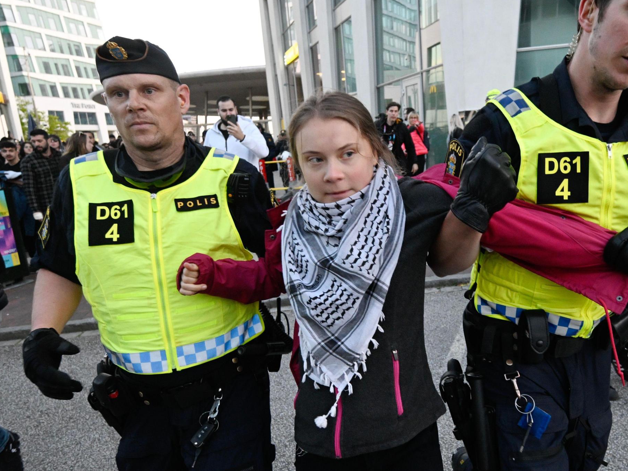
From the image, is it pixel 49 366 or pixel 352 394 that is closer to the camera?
pixel 352 394

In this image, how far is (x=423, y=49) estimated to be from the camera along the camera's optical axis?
472 inches

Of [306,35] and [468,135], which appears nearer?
[468,135]

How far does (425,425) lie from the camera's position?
150 centimetres

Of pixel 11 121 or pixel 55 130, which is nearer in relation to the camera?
pixel 11 121

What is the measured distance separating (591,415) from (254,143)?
5.67 m

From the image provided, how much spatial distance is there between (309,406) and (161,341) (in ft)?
1.86

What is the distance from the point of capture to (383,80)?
15.3 meters

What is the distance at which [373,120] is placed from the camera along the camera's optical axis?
5.00ft

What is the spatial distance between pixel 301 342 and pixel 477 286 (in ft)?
2.14

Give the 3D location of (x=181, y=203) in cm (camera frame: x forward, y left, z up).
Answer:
(179, 41, 11)

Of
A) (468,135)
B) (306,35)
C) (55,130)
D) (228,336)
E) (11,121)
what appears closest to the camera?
(468,135)

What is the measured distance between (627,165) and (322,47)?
19.5 metres

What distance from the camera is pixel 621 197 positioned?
1.37 metres

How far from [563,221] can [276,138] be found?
18.9 metres

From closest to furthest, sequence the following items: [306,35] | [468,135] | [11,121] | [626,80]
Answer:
1. [626,80]
2. [468,135]
3. [306,35]
4. [11,121]

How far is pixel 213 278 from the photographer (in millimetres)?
1642

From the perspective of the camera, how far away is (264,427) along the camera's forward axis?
1.87 metres

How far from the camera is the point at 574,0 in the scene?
29.5 feet

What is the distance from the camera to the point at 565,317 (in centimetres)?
148

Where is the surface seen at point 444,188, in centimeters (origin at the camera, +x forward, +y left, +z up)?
(152, -42, 15)

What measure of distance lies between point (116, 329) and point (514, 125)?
1445mm

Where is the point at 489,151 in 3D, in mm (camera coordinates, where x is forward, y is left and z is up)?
(1177, -439, 209)
